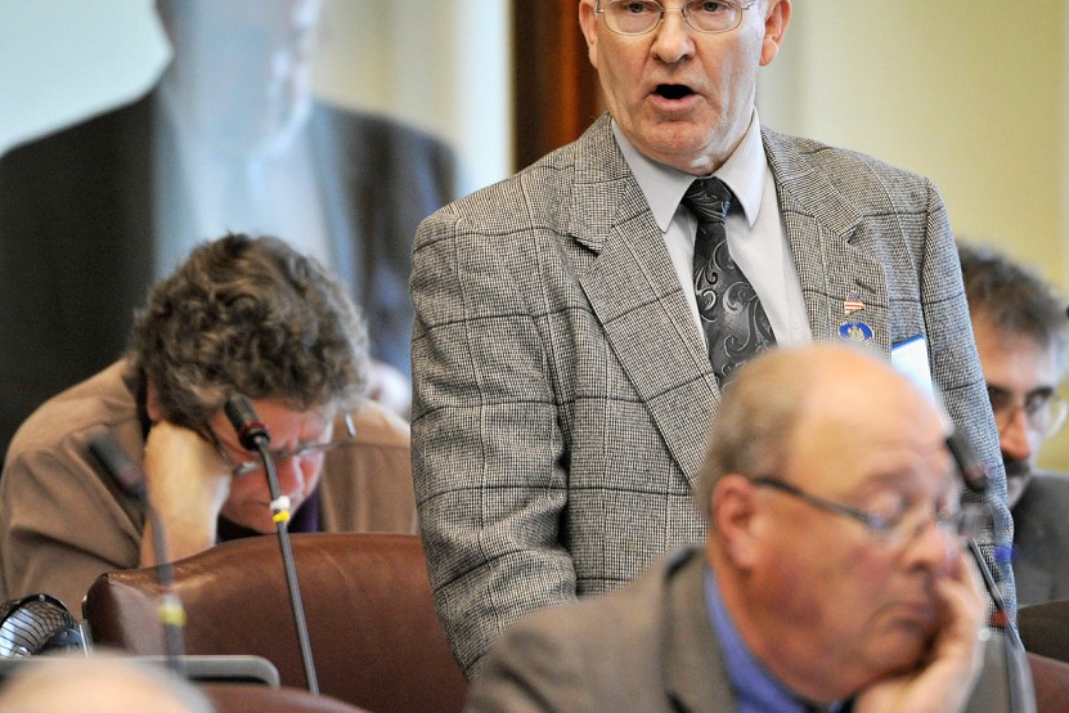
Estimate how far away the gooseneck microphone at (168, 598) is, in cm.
587.6
